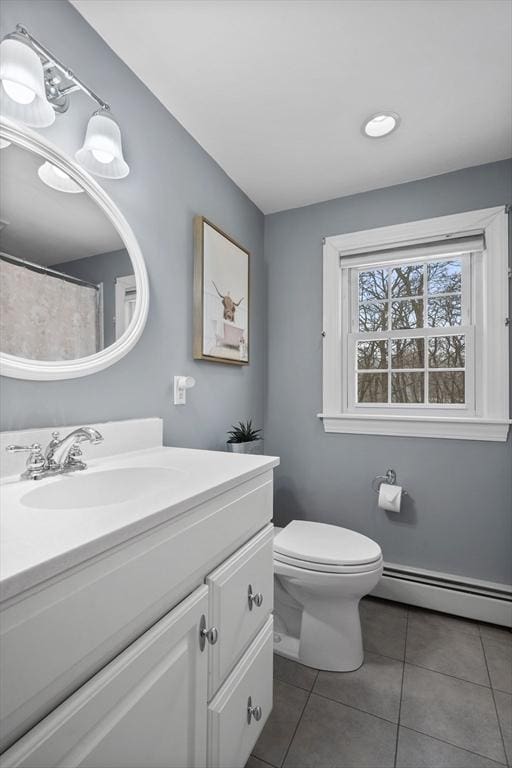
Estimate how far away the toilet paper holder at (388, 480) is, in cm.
207.4
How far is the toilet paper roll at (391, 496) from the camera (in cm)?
195.5
